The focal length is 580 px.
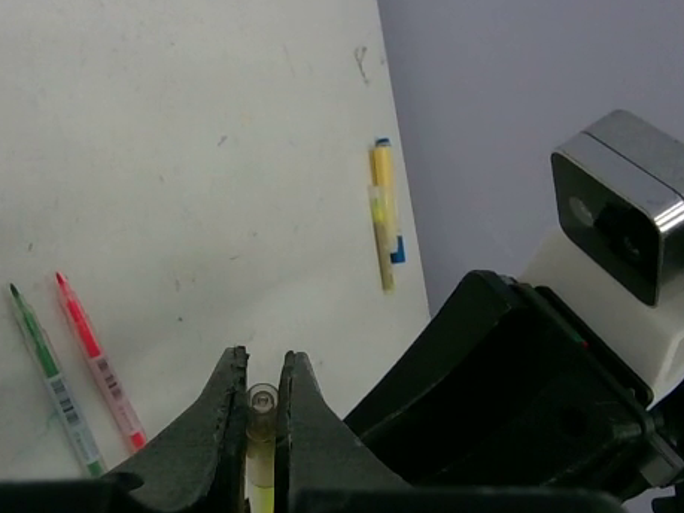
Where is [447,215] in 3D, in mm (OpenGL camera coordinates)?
(141, 55, -791)

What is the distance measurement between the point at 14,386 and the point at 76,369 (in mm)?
33

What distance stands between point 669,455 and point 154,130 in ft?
0.994

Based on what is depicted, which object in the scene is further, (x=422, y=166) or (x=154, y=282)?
(x=422, y=166)

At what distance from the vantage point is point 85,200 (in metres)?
0.293

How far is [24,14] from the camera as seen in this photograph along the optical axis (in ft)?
0.893

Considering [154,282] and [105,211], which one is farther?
[154,282]

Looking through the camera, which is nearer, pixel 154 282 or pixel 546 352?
pixel 546 352

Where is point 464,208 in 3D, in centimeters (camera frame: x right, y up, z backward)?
(16.1, 6.4, -78.0)

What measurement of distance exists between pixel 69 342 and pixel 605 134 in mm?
246

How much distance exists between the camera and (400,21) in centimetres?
76.5

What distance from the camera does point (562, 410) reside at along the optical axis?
16.1 cm

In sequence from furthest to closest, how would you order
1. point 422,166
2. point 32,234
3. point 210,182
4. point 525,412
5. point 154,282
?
point 422,166, point 210,182, point 154,282, point 32,234, point 525,412

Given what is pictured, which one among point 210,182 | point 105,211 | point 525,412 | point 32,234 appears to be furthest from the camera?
point 210,182

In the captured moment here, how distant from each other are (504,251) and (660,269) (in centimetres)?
63.5

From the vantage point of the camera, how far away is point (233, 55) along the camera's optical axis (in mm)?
429

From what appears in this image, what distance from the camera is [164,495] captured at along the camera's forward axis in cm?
6.5

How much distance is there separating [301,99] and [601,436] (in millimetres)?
426

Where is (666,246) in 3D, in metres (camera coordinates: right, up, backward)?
(0.078, 0.002, -0.143)

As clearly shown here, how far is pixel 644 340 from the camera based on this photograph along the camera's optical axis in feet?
0.559

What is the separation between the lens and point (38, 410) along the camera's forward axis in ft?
0.840

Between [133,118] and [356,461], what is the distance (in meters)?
0.299

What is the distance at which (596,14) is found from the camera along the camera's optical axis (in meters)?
0.678
